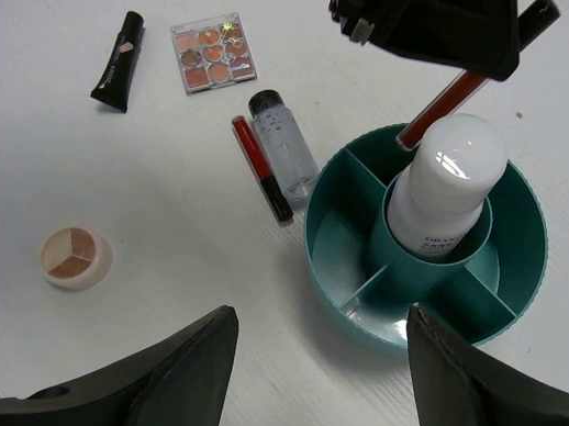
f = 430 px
Operator: Given the fingertips' 60 cm straight-line range, does the round compact at pixel column 77, row 255 lie in range?
(a) No
(b) Yes
Robot: b
Operator: The white bottle at pixel column 441, row 192 is where the pinkish palette at pixel column 211, row 46 needs to go. Does it have to move closer to the camera or farther from the camera?
(a) farther
(b) closer
Robot: b
Operator: To put the round teal plastic holder at pixel column 509, row 260 where the pinkish palette at pixel column 211, row 46 is, should it go right or left in the photo?
(a) left
(b) right
Robot: a
Operator: If a person nudged the white bottle at pixel column 441, row 192 into line with the gripper, toward which side of the image would they nudge it?
(a) right
(b) left
Robot: b
Operator: The black tube at pixel column 111, row 90 right or left of gripper?
(a) right
(b) left
Robot: b
Operator: From the camera's point of view, does the black tube at pixel column 111, row 90 need to move closer or farther to get to the white bottle at pixel column 441, row 192?
(a) closer
(b) farther
Robot: a
Operator: with the pinkish palette at pixel column 211, row 46 as reference, is the round compact at pixel column 77, row 255 up or down in the image
(a) down
(b) up
Robot: a
Operator: To reach the pinkish palette at pixel column 211, row 46 in this image, which way should the round teal plastic holder at pixel column 509, row 260 go vertically?
(a) down
(b) up
Robot: b
